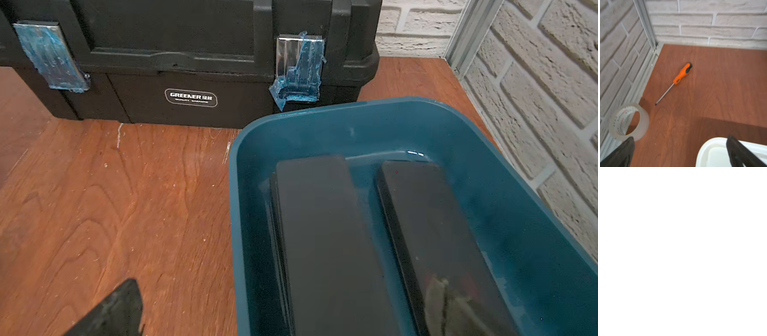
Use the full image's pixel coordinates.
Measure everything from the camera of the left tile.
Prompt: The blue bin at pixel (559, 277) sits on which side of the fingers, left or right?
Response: right

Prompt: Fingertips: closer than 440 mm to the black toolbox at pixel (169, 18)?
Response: yes

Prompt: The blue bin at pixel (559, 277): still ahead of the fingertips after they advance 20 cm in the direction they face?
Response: no

